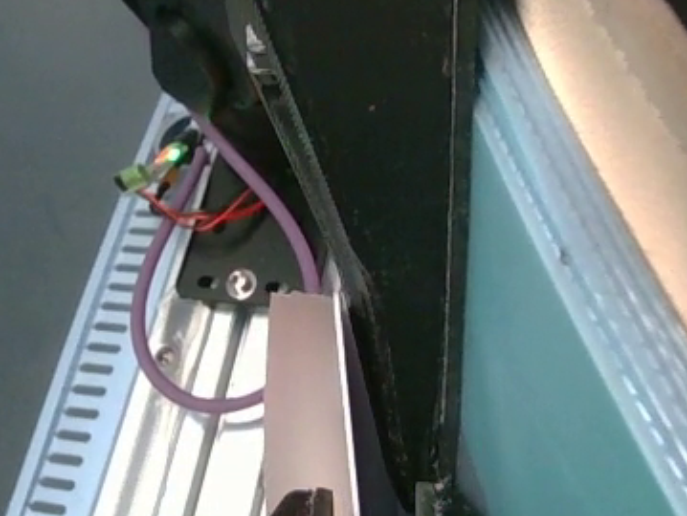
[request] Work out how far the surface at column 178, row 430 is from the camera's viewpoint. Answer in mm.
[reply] Around 347 millimeters.
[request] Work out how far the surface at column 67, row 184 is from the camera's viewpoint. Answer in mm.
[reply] Around 431 millimeters.
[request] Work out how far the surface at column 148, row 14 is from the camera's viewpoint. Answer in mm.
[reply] Around 300 millimeters.
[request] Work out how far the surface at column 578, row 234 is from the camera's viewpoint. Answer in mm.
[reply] Around 59 millimeters.
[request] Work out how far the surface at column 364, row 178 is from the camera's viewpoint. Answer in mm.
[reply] Around 74 millimeters.
